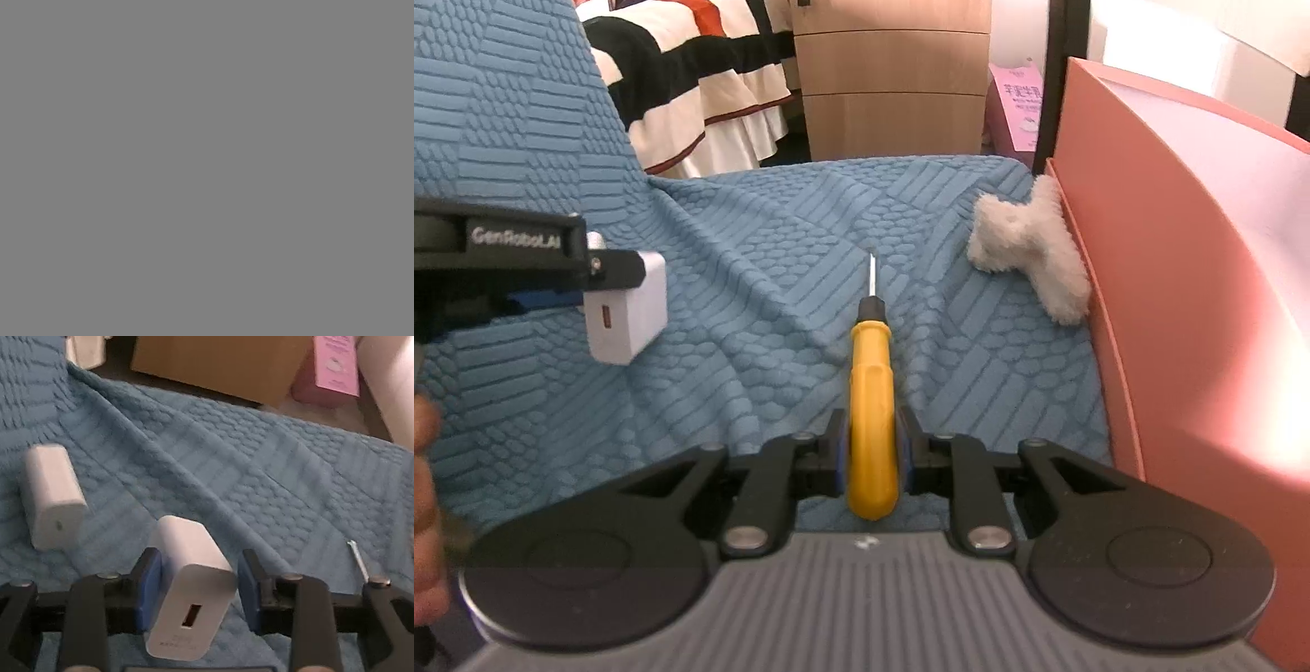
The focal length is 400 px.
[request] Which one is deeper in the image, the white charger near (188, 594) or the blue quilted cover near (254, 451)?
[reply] blue quilted cover
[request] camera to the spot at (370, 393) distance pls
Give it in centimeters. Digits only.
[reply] 122.1
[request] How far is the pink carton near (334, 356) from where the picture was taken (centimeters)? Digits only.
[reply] 111.3
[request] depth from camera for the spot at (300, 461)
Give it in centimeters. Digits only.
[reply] 32.4
